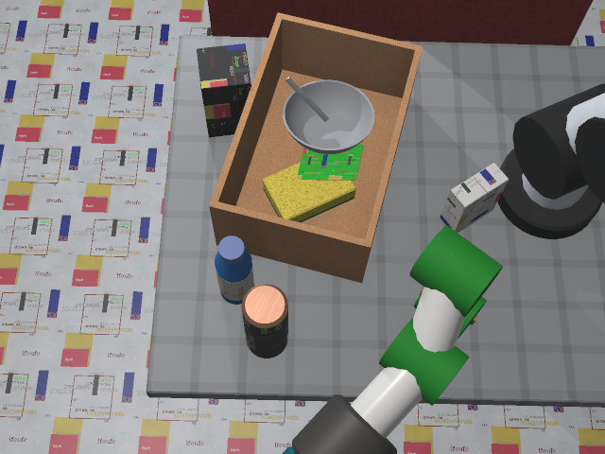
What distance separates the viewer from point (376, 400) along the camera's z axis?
702mm

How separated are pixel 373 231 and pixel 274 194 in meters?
0.174

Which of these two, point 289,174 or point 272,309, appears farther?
point 289,174

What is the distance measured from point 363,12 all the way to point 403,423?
34.44 inches

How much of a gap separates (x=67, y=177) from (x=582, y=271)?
1.335 metres

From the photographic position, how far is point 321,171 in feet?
3.702

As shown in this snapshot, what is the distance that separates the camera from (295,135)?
1.116 meters

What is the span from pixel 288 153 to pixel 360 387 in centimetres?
34.1

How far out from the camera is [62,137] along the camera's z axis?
2104mm

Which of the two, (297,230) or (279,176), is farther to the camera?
(279,176)

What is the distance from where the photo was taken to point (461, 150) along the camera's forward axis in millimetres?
1200

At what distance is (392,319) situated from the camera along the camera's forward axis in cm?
109.6

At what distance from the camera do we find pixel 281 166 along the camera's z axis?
3.873 feet

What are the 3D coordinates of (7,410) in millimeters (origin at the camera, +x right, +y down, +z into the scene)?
(-634, 393, 1827)

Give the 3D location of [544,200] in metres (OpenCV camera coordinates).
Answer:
(0.316, -0.035, 1.113)

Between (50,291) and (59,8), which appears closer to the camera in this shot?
(50,291)

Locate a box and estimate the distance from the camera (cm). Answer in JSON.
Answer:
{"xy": [474, 198], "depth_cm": 106.6}

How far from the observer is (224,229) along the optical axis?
1077mm
